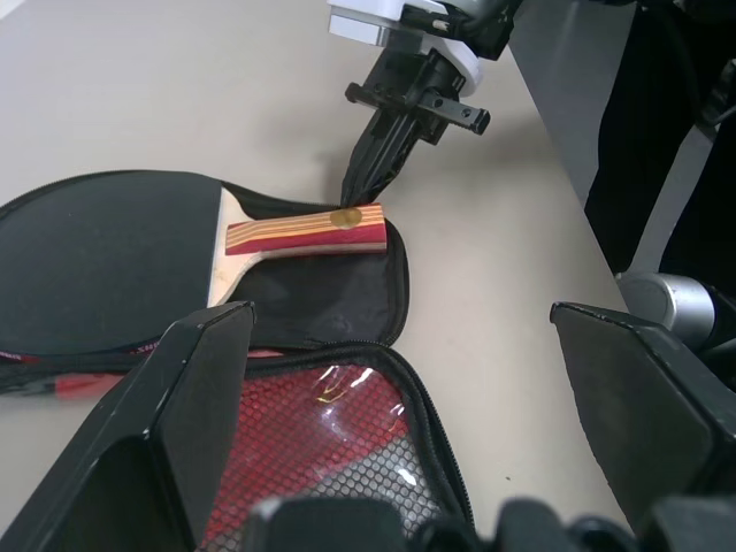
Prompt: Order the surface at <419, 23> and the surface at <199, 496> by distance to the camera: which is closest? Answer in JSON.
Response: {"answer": "surface at <199, 496>"}

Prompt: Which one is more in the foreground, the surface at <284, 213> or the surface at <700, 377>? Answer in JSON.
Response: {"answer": "surface at <700, 377>"}

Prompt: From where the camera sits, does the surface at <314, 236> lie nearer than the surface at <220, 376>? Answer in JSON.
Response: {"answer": false}

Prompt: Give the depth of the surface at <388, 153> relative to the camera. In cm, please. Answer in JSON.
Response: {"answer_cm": 28.4}

